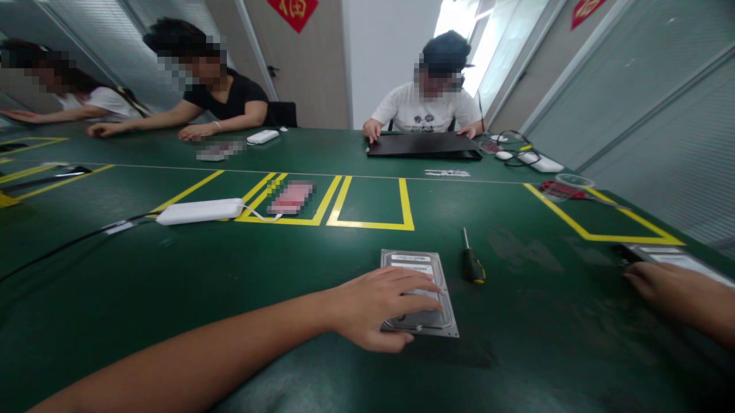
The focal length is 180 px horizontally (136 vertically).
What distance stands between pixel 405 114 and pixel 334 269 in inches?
43.78

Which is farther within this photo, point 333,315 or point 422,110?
point 422,110

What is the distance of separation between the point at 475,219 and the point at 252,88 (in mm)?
1398

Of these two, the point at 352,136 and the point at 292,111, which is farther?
the point at 292,111

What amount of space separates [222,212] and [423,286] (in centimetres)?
46.0

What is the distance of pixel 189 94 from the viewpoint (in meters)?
0.976

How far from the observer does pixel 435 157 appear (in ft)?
2.363

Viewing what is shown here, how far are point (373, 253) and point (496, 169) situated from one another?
0.609 metres

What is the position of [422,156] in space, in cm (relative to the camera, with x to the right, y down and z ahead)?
(21.9, -28.7, 73.5)

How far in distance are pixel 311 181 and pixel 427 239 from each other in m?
0.413

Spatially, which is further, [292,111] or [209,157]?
[292,111]

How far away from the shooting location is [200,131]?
2.698 ft

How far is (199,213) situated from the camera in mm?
405

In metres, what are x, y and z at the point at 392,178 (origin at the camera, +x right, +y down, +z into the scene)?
(0.075, -0.129, 0.578)

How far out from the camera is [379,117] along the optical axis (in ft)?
3.330

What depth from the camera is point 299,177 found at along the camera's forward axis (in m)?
0.581

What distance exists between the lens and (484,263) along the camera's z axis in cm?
32.7

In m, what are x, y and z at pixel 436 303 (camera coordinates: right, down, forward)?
(0.085, 0.160, 0.228)

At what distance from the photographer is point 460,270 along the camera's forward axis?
316 millimetres

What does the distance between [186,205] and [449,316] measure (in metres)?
0.583

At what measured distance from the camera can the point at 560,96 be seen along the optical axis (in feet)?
6.959

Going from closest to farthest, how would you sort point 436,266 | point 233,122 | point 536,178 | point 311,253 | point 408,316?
1. point 408,316
2. point 436,266
3. point 311,253
4. point 536,178
5. point 233,122

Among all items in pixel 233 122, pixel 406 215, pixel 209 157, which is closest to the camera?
pixel 406 215
